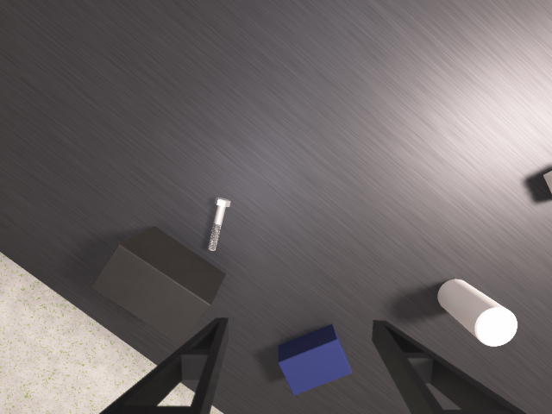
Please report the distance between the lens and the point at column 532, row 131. Around 28 cm
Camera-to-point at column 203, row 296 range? Around 24 cm
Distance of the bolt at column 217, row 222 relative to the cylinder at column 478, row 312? Around 23 cm
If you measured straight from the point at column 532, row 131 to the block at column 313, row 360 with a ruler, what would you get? Around 29 cm
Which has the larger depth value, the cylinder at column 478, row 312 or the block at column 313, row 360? The block
